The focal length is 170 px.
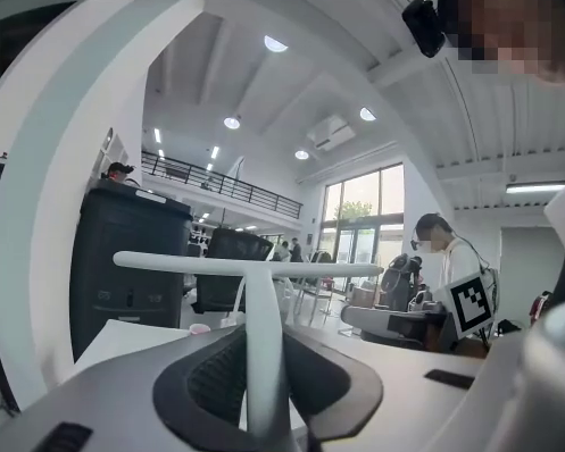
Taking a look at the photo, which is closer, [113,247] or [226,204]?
[113,247]

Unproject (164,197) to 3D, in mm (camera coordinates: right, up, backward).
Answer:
(-502, 133, -633)

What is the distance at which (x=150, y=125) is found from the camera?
4.470 meters

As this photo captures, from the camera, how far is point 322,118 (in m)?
4.797

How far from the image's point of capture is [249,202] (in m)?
6.157

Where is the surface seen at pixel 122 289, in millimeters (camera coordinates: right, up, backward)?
(-673, -260, -514)

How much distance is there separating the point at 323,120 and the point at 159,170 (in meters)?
5.352

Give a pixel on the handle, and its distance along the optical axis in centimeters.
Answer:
[262, 333], 8.4 centimeters

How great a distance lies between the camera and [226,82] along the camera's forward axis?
408.1cm

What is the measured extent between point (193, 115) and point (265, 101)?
239.4 centimetres

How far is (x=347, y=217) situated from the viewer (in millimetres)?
5817

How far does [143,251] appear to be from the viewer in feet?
1.981

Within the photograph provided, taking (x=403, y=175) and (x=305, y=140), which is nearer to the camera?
(x=403, y=175)

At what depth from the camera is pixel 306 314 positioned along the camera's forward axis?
2.716 metres

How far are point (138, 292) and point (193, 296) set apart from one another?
0.470m

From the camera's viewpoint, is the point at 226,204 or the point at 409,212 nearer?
the point at 409,212

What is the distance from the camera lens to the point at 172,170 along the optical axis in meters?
5.060

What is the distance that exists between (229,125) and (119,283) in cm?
575.5
